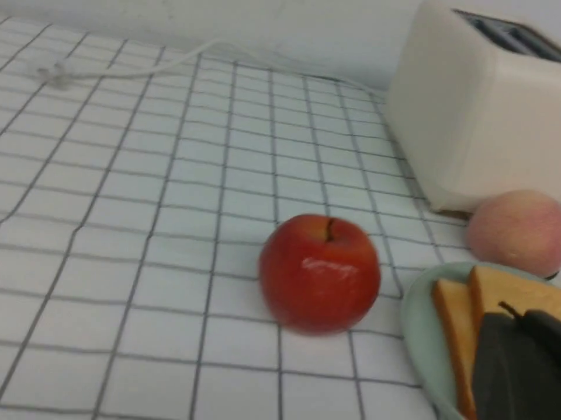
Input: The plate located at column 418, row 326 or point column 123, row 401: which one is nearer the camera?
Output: Point column 123, row 401 is nearer.
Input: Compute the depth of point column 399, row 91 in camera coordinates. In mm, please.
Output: 605 mm, roughly.
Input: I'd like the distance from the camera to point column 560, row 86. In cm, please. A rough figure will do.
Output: I'd say 42 cm.
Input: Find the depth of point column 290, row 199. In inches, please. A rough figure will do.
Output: Somewhere near 18 in.
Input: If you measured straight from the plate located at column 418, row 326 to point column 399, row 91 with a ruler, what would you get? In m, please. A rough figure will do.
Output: approx 0.33 m
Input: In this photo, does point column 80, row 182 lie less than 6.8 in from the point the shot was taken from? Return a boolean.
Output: false
